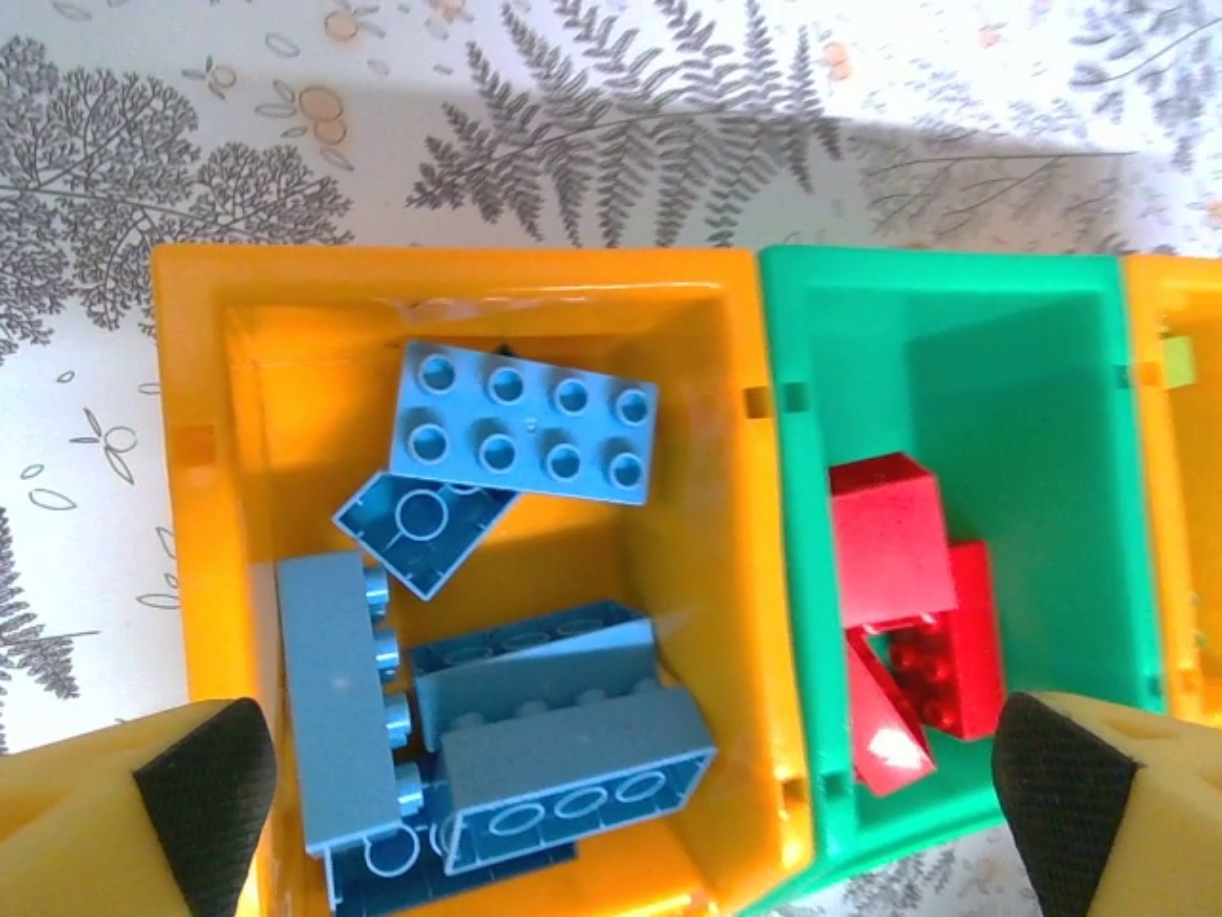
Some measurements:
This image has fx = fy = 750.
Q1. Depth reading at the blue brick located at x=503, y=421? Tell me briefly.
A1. Close to 0.176 metres.

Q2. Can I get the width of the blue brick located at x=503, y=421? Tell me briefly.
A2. Approximately 0.031 metres.

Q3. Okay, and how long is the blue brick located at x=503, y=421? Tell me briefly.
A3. Estimated 0.062 metres.

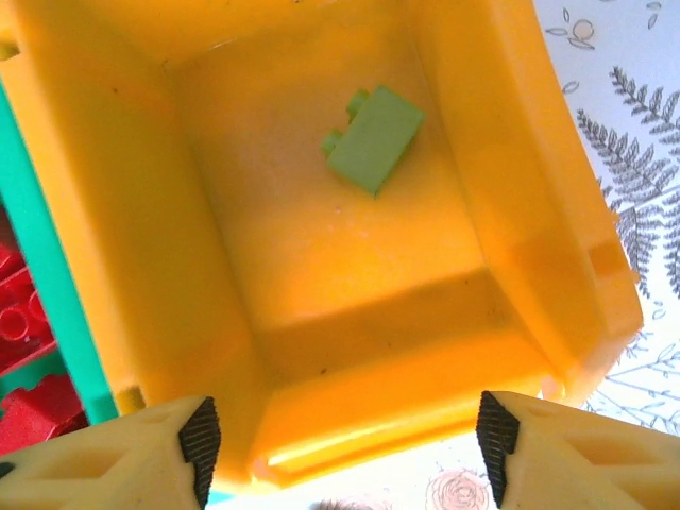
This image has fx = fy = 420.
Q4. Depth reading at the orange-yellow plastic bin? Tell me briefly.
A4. Close to 0.170 metres.

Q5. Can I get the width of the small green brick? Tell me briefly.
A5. Approximately 0.020 metres.

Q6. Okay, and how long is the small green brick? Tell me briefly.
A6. Estimated 0.032 metres.

